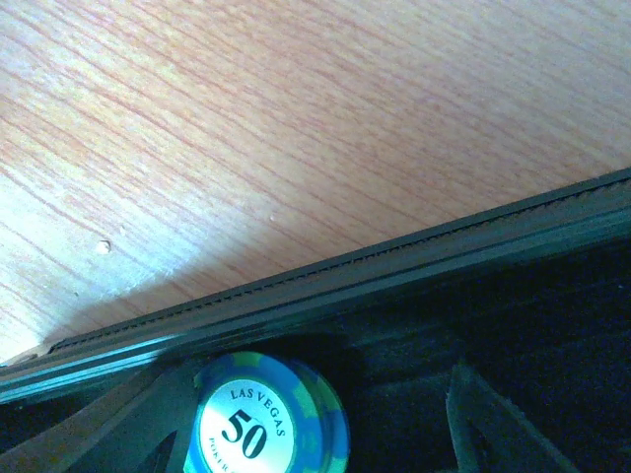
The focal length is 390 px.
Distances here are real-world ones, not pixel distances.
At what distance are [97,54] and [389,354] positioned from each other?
112 mm

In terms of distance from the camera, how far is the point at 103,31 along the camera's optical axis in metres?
0.100

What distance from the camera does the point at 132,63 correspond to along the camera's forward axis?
101 millimetres

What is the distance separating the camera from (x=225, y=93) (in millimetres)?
99

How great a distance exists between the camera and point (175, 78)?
10.0 cm

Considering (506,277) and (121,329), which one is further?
(121,329)

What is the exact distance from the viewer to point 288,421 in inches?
3.44

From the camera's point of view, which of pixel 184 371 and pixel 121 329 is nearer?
pixel 184 371

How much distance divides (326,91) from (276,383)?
7.2cm

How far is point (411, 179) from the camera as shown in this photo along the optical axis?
9.8 cm

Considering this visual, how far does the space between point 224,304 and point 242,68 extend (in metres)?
0.061

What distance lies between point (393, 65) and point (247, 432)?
0.307 feet

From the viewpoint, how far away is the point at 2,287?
0.125 metres

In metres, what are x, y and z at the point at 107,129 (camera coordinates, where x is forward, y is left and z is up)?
(0.106, 0.058, 0.029)

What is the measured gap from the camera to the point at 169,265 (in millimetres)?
114

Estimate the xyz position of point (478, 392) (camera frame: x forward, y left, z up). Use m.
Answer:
(0.076, -0.032, -0.031)

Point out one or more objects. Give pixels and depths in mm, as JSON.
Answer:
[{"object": "green-and-blue chip", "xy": [264, 423], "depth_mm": 89}]
